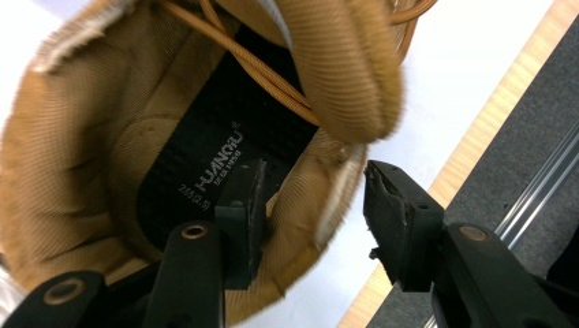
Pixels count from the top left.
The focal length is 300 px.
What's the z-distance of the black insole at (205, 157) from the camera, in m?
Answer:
Around 0.179 m
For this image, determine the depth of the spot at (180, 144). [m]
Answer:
Around 0.177 m
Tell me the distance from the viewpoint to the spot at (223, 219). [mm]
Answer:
Around 72 mm
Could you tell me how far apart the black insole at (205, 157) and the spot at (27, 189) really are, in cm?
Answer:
Around 9.8 cm
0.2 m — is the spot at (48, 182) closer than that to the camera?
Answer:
Yes
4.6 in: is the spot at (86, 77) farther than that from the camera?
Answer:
No
